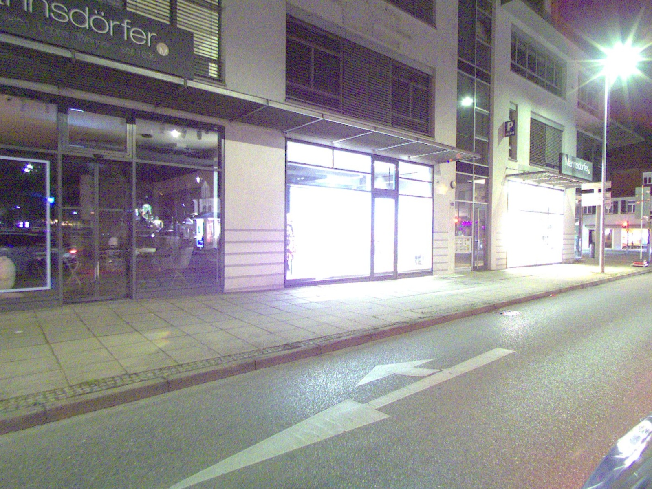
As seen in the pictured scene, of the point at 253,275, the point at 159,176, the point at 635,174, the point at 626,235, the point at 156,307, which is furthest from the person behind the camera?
the point at 626,235

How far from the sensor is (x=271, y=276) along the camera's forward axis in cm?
942

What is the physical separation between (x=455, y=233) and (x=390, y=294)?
6285mm

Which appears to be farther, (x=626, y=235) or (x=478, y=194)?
(x=626, y=235)

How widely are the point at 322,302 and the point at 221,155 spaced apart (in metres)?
3.66

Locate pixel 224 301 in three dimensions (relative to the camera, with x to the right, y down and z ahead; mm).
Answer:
(-1933, 1039, 7629)

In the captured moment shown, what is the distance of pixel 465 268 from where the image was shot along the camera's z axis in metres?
15.2

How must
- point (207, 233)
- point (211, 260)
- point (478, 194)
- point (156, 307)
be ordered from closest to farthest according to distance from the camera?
point (156, 307) → point (211, 260) → point (207, 233) → point (478, 194)

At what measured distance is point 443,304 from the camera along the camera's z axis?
8098 mm

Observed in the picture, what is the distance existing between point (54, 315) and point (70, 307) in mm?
544

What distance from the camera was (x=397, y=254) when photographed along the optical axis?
12383 mm

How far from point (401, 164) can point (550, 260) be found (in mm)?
11445

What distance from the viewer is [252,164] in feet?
29.5

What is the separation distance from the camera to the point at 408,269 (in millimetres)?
12843

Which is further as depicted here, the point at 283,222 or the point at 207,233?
the point at 207,233

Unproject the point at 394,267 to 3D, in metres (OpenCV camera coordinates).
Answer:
(2.06, 0.68, 12.37)

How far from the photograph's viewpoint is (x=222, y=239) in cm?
855

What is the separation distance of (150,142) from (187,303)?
5050mm

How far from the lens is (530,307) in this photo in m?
8.80

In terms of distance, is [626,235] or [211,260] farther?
[626,235]

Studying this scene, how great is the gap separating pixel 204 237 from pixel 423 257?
793cm

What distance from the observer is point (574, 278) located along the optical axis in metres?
13.6

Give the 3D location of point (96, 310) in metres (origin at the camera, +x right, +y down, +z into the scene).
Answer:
(-3.69, 1.02, 6.34)
